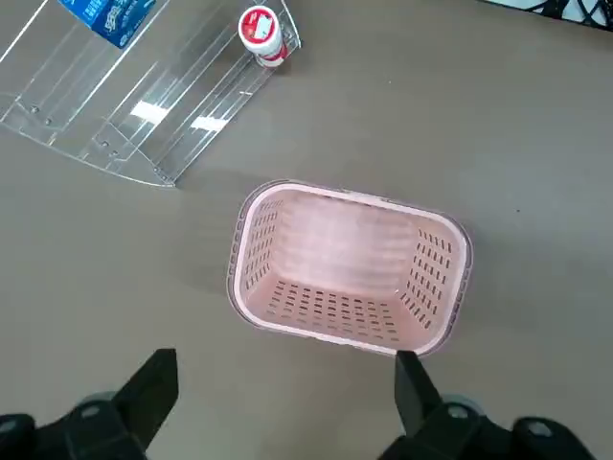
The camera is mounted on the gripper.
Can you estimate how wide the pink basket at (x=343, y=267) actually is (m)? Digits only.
0.200

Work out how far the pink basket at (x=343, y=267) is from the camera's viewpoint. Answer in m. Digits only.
0.647

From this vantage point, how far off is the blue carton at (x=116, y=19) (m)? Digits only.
0.382

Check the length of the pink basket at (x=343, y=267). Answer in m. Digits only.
0.297

